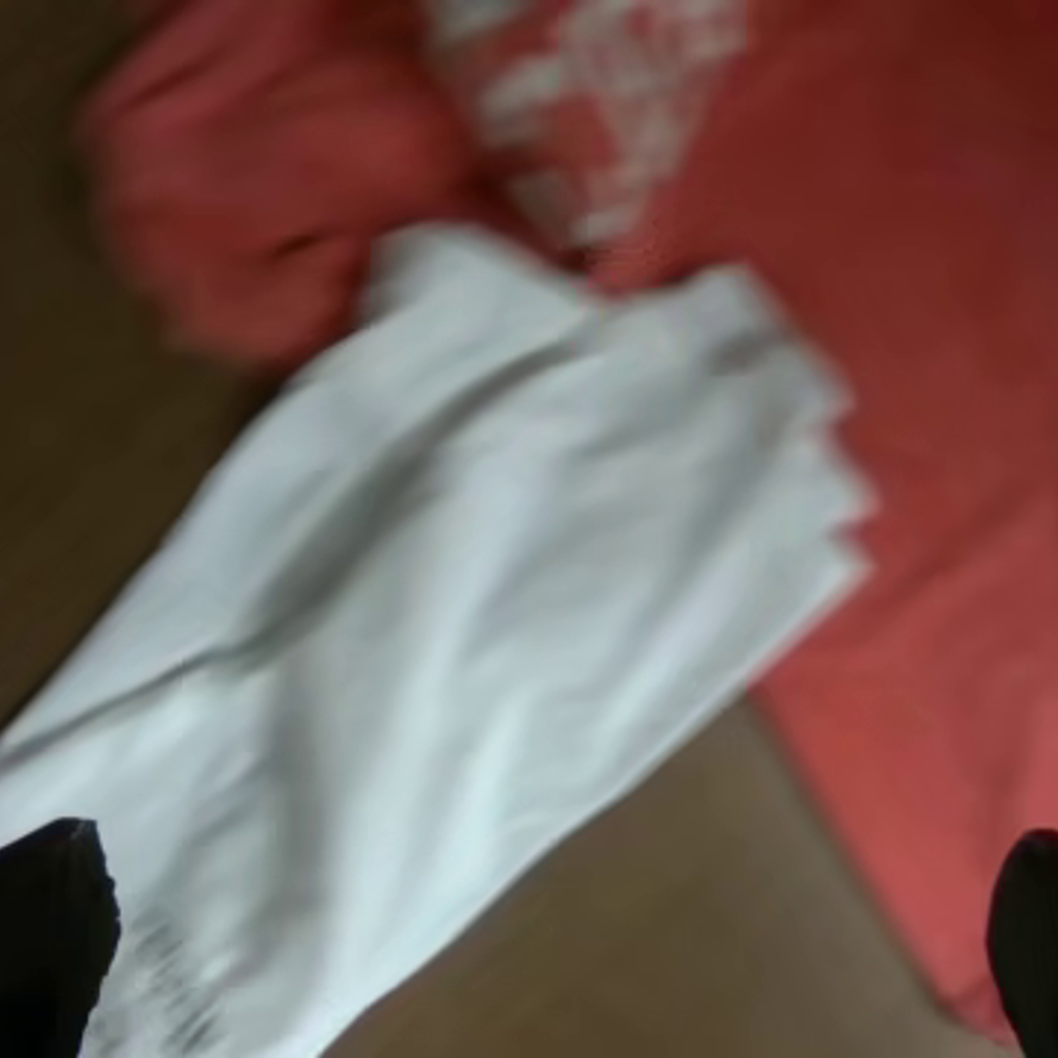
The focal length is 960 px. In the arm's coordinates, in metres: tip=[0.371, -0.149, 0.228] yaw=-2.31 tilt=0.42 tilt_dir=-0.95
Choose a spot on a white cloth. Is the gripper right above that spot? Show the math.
White cloth: pixel (504, 553)
Spot straight below the gripper: (490, 625)
Offset right in the picture ≈ 0.004 m
Offset up in the picture ≈ 0.022 m
Picture right, in the arm's axes = (cos(yaw), sin(yaw)) = (cos(-2.31), sin(-2.31)) = (-0.674, -0.739)
Picture up, in the arm's axes = (-sin(yaw), cos(yaw)) = (0.739, -0.674)
Move = offset right × picture right + offset up × picture up = 0.004 × (-0.674, -0.739) + 0.022 × (0.739, -0.674) = (0.014, -0.018) m
New position = tip + move = (0.371, -0.149) + (0.014, -0.018) = (0.385, -0.167) m
Distance to move = √(0.014² + (-0.018)²) = 0.023 m
Lined up (within 0.02 m)? 0.023 ≥ 0.02, so no
